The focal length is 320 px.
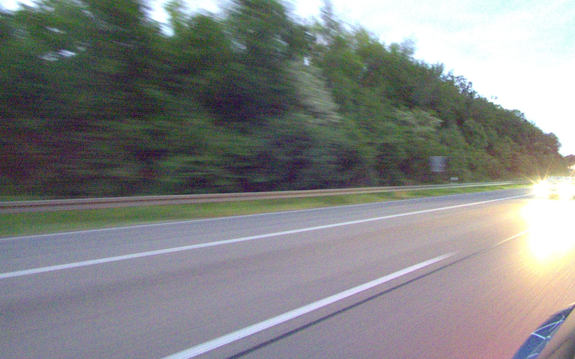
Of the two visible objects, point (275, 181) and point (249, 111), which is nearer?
point (275, 181)

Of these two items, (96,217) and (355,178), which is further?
(355,178)

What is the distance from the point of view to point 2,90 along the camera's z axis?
26544mm

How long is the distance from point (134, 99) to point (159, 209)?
60.2ft

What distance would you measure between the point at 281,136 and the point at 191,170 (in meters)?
7.22

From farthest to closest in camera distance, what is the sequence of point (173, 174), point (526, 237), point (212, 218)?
point (173, 174)
point (212, 218)
point (526, 237)

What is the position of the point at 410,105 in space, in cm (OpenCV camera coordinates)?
(2282, -1315, 5984)

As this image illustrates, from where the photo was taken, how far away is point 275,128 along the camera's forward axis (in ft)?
87.4

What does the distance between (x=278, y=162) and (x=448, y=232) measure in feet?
59.8

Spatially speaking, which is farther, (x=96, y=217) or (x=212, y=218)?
(x=212, y=218)

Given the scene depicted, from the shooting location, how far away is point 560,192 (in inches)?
847

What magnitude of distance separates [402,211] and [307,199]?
15.3 feet

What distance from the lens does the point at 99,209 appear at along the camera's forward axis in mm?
9904

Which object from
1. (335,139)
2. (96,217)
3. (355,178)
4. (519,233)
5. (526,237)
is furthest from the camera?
(355,178)

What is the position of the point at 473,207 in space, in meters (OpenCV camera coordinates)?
(8.47, 1.25, 14.83)

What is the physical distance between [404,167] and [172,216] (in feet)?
128

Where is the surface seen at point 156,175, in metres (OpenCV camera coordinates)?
(-10.72, -0.31, 26.17)

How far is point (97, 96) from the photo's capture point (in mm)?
22296

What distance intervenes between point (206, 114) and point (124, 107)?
6.34 metres

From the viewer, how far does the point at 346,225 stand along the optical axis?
9631 millimetres

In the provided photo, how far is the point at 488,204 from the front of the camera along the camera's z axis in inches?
641

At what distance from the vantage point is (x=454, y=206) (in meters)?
15.3

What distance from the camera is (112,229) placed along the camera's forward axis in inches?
350
